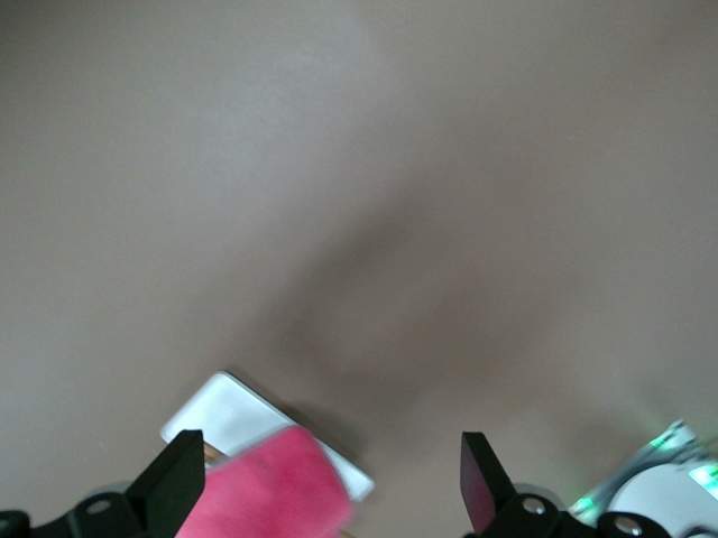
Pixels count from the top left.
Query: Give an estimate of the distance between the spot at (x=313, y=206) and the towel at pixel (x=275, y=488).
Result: 10.8 inches.
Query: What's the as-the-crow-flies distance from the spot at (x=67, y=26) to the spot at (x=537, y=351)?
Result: 23.2 inches.
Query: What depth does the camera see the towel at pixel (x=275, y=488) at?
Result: 15.8 inches.
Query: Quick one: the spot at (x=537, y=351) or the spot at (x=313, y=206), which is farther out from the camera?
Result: The spot at (x=537, y=351).
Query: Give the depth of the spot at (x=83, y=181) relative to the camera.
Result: 16.1 inches.
